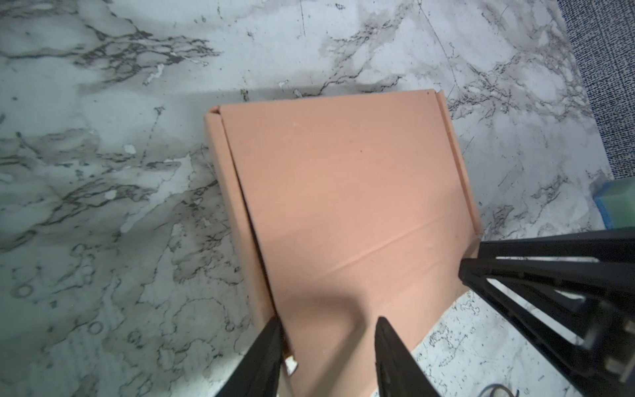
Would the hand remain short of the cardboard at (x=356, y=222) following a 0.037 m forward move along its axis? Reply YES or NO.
NO.
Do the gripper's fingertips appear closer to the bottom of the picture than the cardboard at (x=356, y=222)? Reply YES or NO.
YES.
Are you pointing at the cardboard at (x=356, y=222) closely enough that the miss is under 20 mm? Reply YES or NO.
NO.
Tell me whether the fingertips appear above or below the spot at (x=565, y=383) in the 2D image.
Above.
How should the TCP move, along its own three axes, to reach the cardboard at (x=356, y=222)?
0.014 m right, 0.034 m up, 0.025 m forward.
